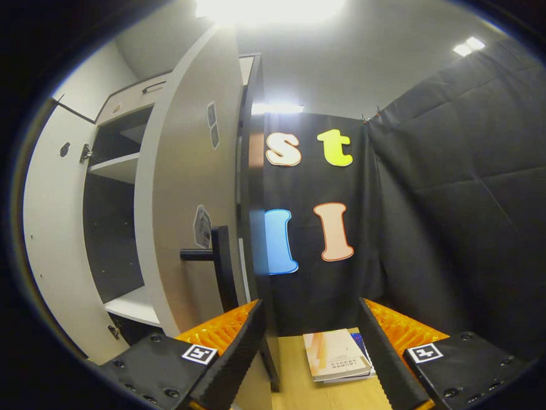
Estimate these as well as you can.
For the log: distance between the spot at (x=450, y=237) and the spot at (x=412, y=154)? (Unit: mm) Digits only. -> 467
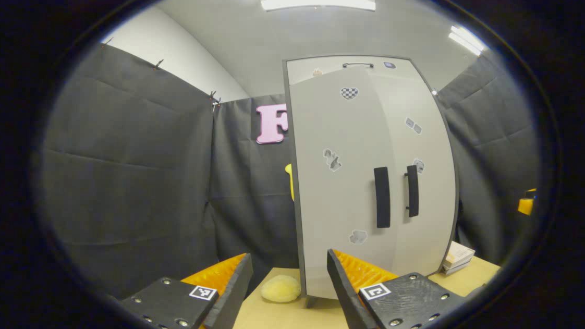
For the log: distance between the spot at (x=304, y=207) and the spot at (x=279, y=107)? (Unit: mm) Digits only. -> 938
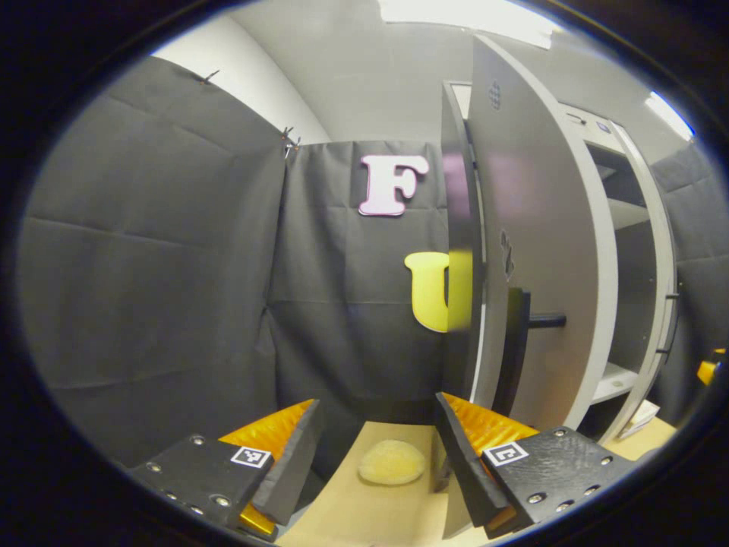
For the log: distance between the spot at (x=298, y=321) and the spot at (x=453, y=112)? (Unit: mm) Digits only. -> 826
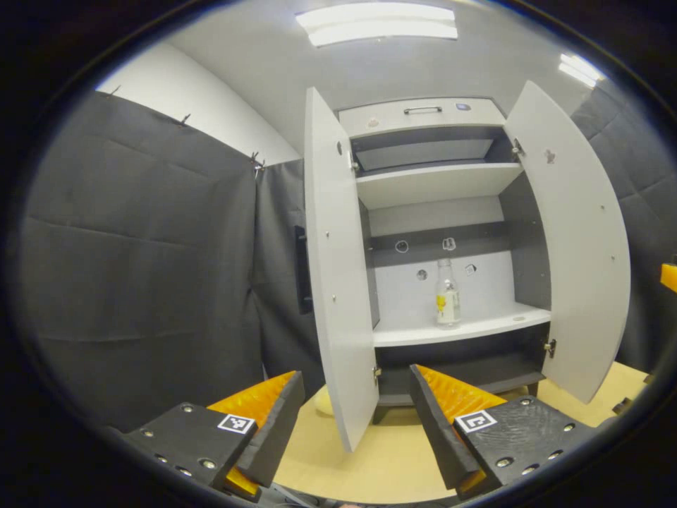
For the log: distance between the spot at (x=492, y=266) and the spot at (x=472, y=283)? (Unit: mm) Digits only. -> 106
